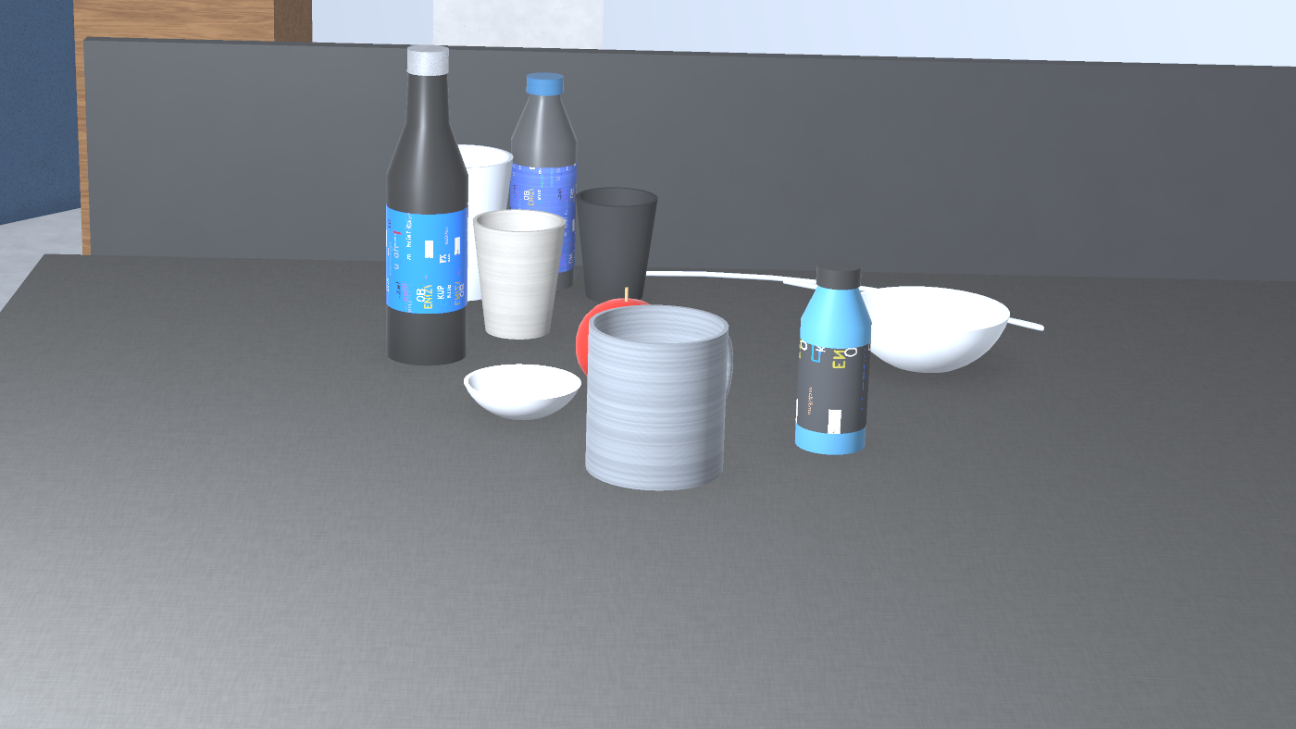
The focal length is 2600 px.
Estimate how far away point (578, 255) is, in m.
2.471
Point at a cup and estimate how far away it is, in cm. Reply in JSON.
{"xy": [615, 240], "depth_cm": 206.8}
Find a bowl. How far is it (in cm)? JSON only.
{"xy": [936, 315], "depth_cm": 200.2}
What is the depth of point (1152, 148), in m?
2.454
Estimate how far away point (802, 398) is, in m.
1.754
